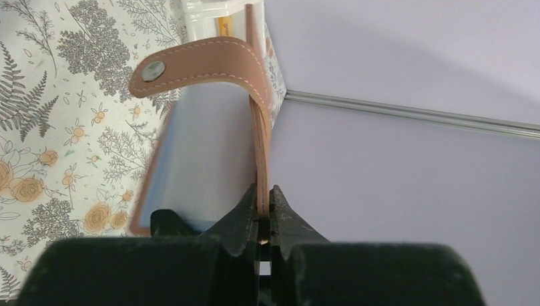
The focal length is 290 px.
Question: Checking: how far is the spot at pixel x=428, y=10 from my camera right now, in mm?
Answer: About 603 millimeters.

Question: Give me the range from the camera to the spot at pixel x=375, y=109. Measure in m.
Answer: About 0.944 meters.

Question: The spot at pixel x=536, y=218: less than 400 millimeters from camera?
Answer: No.

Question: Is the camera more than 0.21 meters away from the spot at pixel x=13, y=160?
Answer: Yes.

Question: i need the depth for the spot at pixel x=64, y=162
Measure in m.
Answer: About 0.342 meters.

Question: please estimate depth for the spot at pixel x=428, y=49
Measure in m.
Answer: About 0.693 meters.

